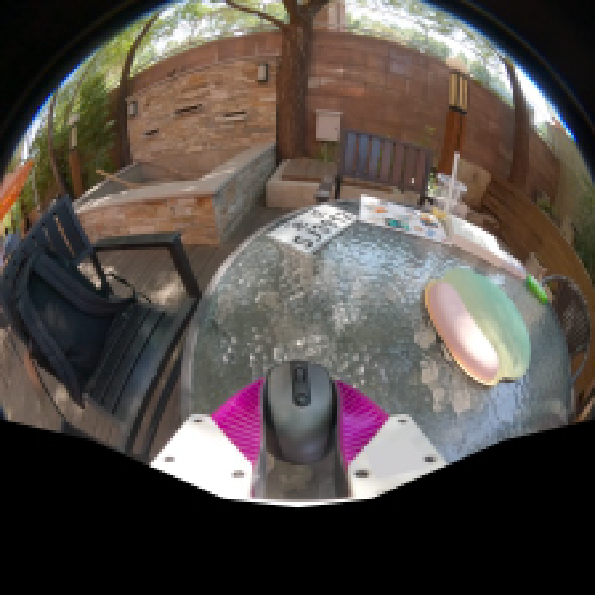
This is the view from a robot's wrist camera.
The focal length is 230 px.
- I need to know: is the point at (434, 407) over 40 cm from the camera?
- No.
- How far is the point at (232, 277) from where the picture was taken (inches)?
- It's about 12.0 in away.
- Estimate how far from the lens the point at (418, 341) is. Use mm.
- Roughly 246 mm.
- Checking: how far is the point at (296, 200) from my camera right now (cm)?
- Somewhere near 199.9 cm.
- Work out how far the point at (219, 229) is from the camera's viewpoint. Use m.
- Its depth is about 1.526 m.
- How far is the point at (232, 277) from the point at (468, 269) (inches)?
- That's roughly 16.5 in.
